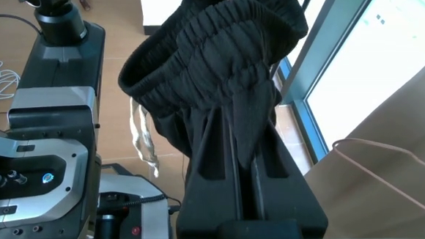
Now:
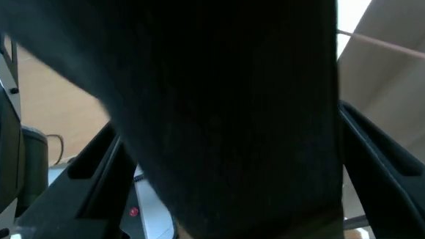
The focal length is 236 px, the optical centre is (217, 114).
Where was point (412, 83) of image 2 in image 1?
[400, 176]
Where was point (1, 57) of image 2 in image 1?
[95, 98]
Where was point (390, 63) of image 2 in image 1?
[384, 154]
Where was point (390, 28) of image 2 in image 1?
[389, 129]
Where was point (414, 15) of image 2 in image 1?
[408, 126]
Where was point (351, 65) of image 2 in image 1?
[352, 144]
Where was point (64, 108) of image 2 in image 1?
hidden
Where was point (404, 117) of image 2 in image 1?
[388, 202]
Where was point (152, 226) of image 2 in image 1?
out of view
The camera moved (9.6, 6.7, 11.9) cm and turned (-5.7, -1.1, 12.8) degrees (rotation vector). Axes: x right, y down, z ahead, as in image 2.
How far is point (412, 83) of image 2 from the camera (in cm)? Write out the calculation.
In image 1: (400, 176)
Lens distortion: too large to triangulate
Depth by eye ~ 56.2 cm
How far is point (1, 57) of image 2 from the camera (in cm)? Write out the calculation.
In image 1: (95, 98)
Lens distortion: too large to triangulate
Depth by eye ~ 37.6 cm
